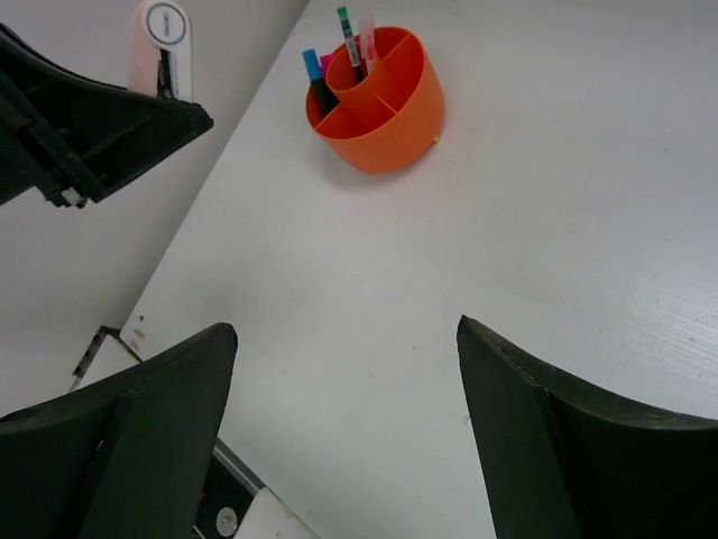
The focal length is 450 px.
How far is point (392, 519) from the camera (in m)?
0.42
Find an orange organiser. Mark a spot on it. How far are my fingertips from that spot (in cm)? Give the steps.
Where the fingertips would meet: at (345, 330), depth ≈ 14.9 cm
Orange organiser: at (387, 117), depth ≈ 49.0 cm
Forward = object depth − fingertip depth = 49.0 − 14.9 = 34.1 cm
Right of the fingertips ≈ 3.5 cm
Down from the fingertips ≈ -19.1 cm
Straight-line distance = √(forward² + right² + down²) = √(34.1² + 3.5² + (-19.1)²) = 39.2 cm
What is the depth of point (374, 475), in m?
0.44
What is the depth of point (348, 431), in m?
0.47
